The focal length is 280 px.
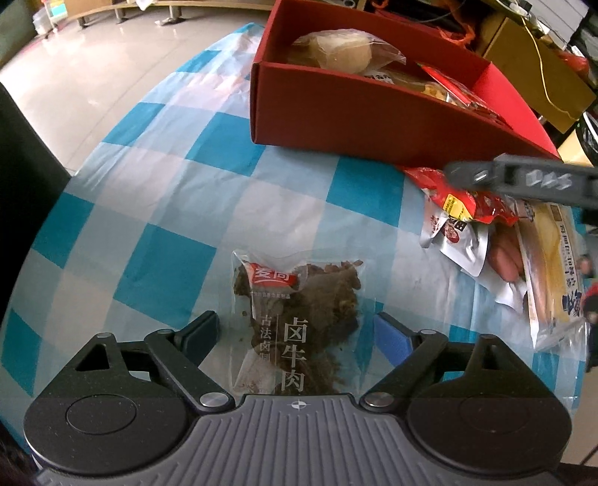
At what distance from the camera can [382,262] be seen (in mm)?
181

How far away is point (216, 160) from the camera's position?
194 millimetres

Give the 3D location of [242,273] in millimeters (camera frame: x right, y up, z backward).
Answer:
(-32, -11, -157)

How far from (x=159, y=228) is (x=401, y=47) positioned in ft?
1.07

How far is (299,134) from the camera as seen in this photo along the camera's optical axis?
185 millimetres

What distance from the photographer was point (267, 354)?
0.468 ft

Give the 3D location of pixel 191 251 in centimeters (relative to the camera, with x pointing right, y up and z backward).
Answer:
(-6.8, 0.1, -16.9)

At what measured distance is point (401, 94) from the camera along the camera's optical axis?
0.14 meters

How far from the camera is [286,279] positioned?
0.485 ft

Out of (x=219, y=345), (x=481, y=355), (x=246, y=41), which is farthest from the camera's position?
(x=246, y=41)

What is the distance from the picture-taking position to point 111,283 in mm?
156

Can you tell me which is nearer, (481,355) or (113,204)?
(481,355)

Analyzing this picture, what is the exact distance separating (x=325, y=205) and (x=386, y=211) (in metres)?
0.04

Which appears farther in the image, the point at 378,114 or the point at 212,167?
the point at 212,167

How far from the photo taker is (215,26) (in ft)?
2.42

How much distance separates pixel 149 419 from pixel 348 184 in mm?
188

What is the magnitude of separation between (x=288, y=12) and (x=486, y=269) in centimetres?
32.0

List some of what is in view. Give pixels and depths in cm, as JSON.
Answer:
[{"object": "blue-and-white checked tablecloth", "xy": [149, 209], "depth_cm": 17.6}, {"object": "wrapped round bun", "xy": [332, 49], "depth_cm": 19.2}, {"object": "red box", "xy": [336, 111], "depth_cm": 16.4}]
